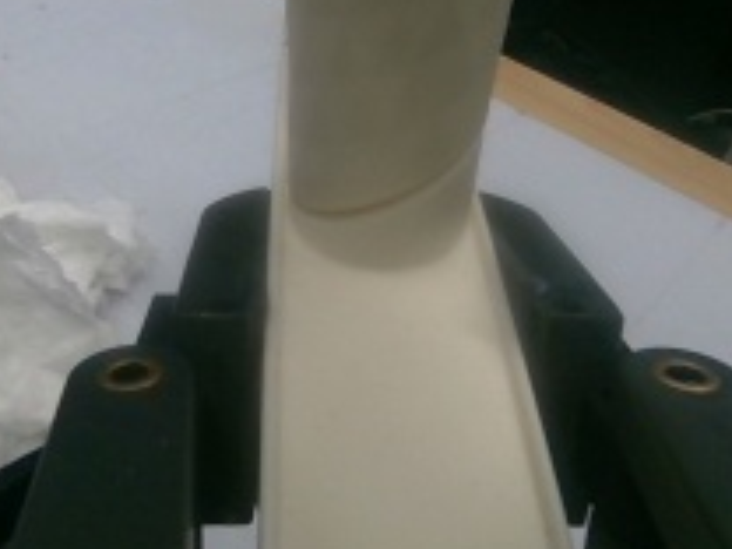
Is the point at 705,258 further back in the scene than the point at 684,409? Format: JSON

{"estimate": true}

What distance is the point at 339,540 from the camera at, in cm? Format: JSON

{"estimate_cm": 7.1}

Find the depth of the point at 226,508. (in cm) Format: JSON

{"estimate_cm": 7.7}

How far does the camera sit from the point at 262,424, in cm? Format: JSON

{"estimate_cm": 7.7}

